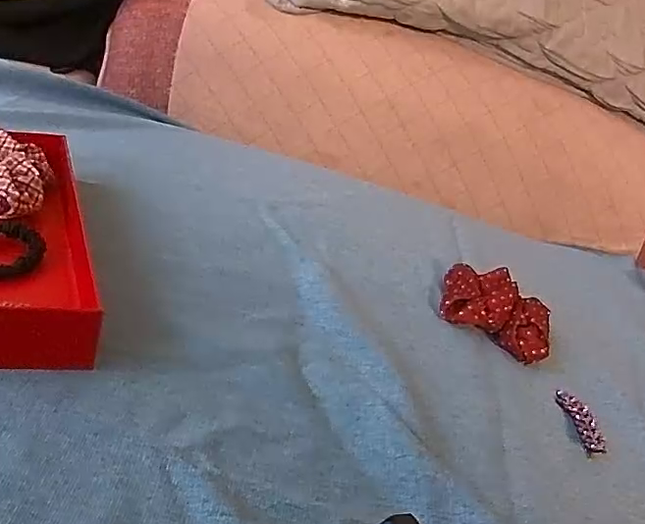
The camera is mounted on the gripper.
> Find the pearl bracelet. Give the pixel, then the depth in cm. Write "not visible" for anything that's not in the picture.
not visible
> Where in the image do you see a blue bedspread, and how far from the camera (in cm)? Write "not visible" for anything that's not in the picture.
(223, 463), 25 cm
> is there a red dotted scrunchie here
yes
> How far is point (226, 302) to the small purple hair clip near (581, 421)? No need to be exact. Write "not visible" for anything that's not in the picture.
approx. 25 cm
